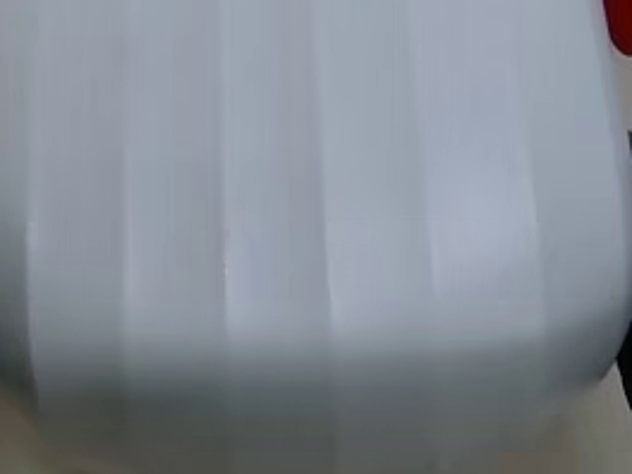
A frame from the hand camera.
1. Can you tell how far pixel <611, 106> is from the camera? A rough figure will do. Say it as you would aloud.
eighty-three millimetres
2. Depth reading at pixel <441, 321>? A rough figure will do. Say it as you would aloud.
seventy-three millimetres
3. Tell me the distance from the viewpoint to pixel <27, 152>. A rough figure will do. Say it as you would aloud.
seventy-four millimetres
4. Checking: how far is pixel <496, 345> from my camera right now? A rough figure will do. Say it as you would aloud.
seventy-four millimetres
5. does the camera sit more than 120 millimetres from pixel <161, 166>
no
6. depth of pixel <329, 197>
A rough figure will do. Say it as you would aloud.
seventy-three millimetres
7. depth from camera for pixel <628, 379>
A rough figure will do. Say it as you would aloud.
ninety-two millimetres
8. Can you measure pixel <611, 106> to pixel <161, 166>? A rough figure will do. Say it as you would aloud.
thirty-nine millimetres
